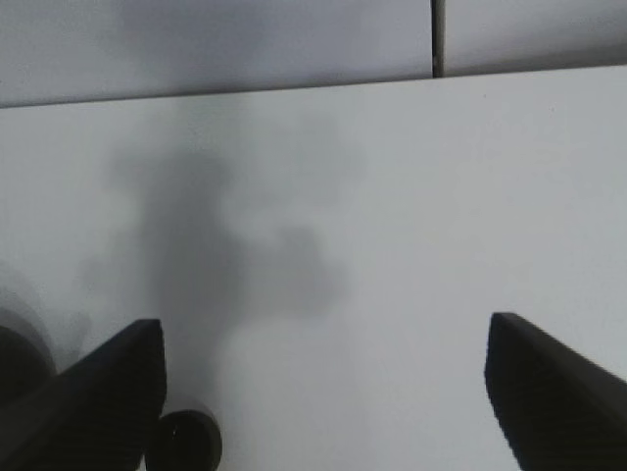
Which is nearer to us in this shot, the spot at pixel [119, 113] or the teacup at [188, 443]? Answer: The teacup at [188, 443] is nearer.
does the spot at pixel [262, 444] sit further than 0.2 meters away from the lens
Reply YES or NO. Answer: YES
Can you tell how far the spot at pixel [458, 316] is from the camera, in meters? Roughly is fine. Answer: It's roughly 0.33 meters from the lens.
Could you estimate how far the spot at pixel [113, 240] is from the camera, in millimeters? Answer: I'd estimate 395 millimeters.
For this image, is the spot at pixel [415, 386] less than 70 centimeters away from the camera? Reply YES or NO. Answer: YES
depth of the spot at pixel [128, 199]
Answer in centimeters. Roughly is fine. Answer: Somewhere near 41 centimeters.
